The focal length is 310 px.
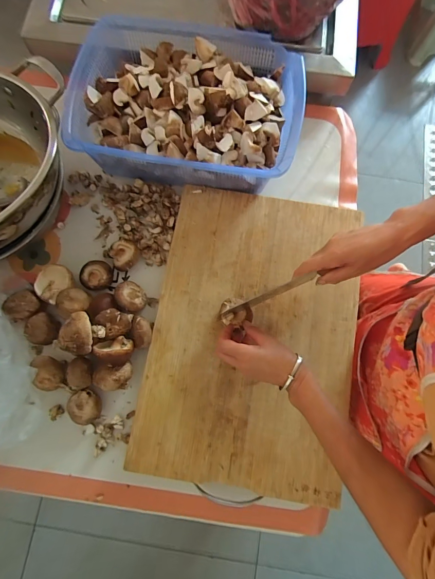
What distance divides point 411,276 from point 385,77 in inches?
56.10

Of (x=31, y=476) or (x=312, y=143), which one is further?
(x=312, y=143)

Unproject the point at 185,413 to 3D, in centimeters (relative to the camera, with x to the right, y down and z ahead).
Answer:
(-5.0, 19.4, 49.2)

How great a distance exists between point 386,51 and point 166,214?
5.151ft

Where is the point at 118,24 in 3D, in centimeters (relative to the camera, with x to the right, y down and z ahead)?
(-17.4, -46.6, 55.3)

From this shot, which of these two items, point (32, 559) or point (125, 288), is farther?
point (32, 559)

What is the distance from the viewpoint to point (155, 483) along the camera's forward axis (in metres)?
0.49

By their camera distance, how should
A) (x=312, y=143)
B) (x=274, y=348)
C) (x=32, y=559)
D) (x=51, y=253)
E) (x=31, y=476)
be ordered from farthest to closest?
(x=32, y=559) > (x=312, y=143) > (x=51, y=253) > (x=31, y=476) > (x=274, y=348)

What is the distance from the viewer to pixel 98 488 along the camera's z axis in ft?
1.60

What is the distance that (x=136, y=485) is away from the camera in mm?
491

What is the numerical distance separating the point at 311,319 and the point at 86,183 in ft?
1.57

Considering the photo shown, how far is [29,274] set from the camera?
1.791ft

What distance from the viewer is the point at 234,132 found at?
515 millimetres

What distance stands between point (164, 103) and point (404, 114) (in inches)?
60.30

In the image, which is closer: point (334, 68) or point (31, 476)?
point (31, 476)

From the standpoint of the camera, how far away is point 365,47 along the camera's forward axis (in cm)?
142.2

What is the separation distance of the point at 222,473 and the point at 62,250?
455 mm

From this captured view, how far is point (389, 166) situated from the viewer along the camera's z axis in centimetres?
142.8

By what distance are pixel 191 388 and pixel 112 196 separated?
37.1 cm

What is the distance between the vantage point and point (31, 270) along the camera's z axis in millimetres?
548

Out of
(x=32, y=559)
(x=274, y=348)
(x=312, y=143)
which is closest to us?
(x=274, y=348)

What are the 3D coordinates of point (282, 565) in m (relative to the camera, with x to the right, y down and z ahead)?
(0.221, 0.947, 1.077)

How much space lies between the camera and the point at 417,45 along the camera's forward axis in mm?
1477
